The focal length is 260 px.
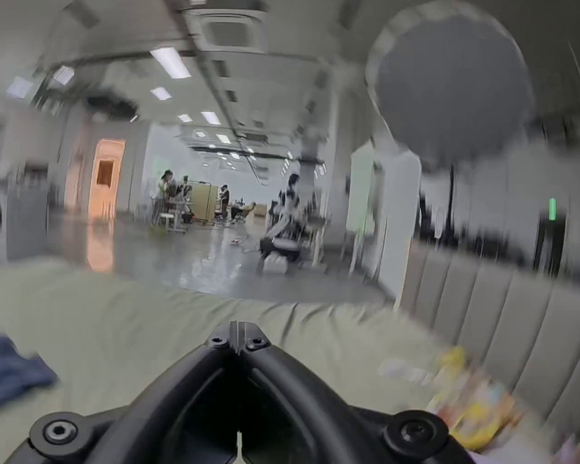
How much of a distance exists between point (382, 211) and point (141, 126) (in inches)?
251.74

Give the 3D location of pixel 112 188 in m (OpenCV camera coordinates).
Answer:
(-4.813, -1.159, 5.843)

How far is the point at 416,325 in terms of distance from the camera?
1.069 m

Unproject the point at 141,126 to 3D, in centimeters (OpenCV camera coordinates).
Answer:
(-400.4, -293.3, 588.6)

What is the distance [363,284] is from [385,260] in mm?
631

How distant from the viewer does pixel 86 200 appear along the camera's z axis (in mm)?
5669

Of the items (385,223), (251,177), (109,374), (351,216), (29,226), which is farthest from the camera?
(251,177)

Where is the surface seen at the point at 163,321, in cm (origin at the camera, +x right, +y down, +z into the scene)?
(-49.7, 37.4, 92.1)

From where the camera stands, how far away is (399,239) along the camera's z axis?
9.825ft

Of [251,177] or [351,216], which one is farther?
[251,177]

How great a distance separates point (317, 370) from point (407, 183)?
8.607 feet

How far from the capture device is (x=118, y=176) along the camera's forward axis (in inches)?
230.70

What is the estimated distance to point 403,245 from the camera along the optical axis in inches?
113.26

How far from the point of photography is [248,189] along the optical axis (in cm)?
728.5

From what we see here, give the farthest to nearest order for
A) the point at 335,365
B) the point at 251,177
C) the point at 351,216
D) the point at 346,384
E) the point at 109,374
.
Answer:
the point at 251,177 > the point at 351,216 > the point at 335,365 > the point at 346,384 > the point at 109,374

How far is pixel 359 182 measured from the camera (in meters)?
4.260

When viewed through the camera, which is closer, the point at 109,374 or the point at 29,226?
the point at 109,374

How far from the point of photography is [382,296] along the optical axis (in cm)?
329.2

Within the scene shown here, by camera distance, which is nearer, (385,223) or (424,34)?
(424,34)

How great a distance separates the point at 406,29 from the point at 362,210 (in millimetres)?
3295

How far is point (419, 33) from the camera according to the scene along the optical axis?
0.824 metres

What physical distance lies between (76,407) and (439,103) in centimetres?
165.5

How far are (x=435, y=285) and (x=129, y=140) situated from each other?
7530mm
